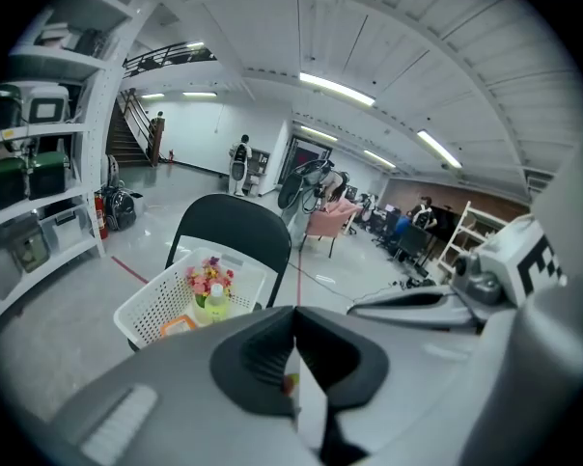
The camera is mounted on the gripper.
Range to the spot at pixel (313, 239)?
approx. 8.4 feet
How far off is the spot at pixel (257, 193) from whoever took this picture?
approx. 13.1 feet
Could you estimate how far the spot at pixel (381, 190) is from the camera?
approx. 17.5 feet
